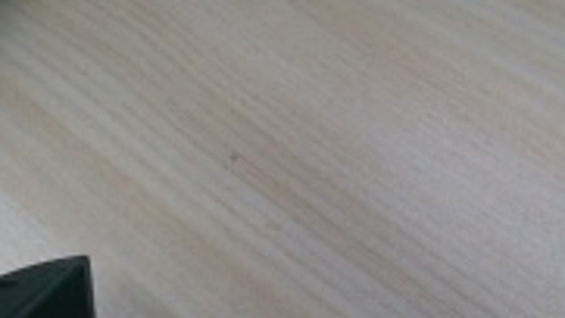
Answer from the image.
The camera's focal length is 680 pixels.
Report the depth value at the spot at pixel x=248, y=70.
A: 13 cm
B: 139 cm
C: 64 cm
D: 29 cm
A: 13 cm
Tell me the distance from the viewpoint to the spot at pixel x=254, y=73.
A: 2 cm
B: 4 cm
C: 13 cm
D: 7 cm
C: 13 cm
The spot at pixel x=195, y=76 — depth?
A: 32 cm
B: 50 cm
C: 21 cm
D: 13 cm
D: 13 cm
From the camera, how far is the spot at pixel x=232, y=188?
A: 6 cm
B: 54 cm
C: 12 cm
D: 25 cm
C: 12 cm
Give me the range from the camera to the spot at pixel x=201, y=104.
A: 4 cm
B: 6 cm
C: 9 cm
D: 13 cm
D: 13 cm
